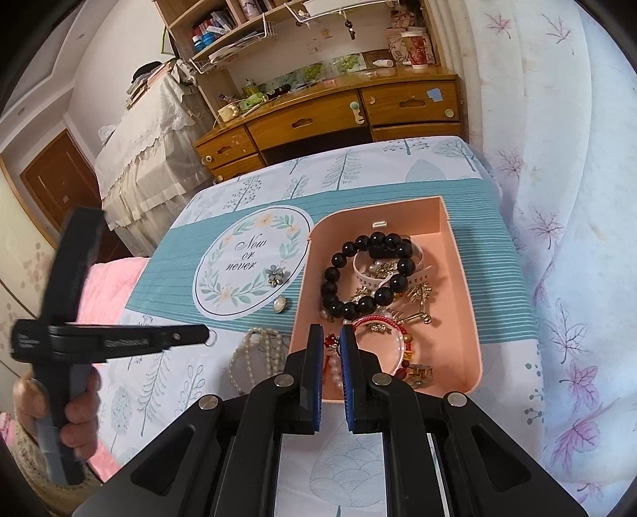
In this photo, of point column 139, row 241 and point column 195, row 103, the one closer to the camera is point column 195, row 103.
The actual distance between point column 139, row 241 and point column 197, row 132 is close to 43.5 in.
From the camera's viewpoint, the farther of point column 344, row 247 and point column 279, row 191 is point column 279, row 191.
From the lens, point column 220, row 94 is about 39.9 in away.
